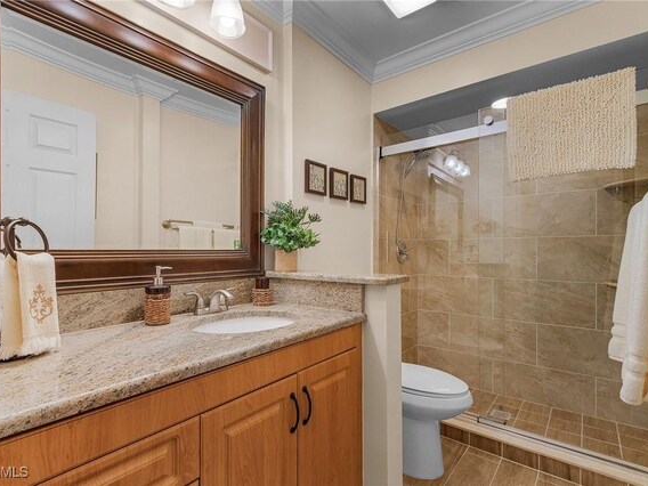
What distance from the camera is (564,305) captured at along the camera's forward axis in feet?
7.71

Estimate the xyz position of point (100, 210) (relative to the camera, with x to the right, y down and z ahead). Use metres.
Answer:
(-0.81, -0.12, 1.18)

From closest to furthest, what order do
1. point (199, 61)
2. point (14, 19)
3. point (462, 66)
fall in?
1. point (14, 19)
2. point (199, 61)
3. point (462, 66)

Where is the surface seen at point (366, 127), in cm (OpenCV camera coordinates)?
(33, -91, 258)

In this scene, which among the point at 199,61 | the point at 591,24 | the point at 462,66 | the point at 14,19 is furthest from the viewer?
the point at 462,66

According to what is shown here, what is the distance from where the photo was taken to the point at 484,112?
88.9 inches

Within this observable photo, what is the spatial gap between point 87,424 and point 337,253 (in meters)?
1.70

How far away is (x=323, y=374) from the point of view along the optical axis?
1.15 metres

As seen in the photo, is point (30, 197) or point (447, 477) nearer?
point (30, 197)

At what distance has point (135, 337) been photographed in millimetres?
999

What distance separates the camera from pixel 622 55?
1.89 m

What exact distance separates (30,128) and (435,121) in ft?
8.68

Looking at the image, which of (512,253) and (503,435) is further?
(512,253)

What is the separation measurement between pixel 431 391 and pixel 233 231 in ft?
4.25

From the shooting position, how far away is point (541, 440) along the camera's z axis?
185 centimetres

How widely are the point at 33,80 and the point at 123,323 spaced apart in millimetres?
857

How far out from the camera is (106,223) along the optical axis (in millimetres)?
1187

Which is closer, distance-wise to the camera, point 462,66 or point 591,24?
point 591,24

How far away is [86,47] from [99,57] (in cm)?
5

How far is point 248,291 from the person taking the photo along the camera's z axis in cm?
166

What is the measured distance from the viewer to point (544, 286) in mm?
2401

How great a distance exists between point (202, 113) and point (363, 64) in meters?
1.43

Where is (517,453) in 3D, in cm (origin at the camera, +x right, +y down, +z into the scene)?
(105, 114, 182)
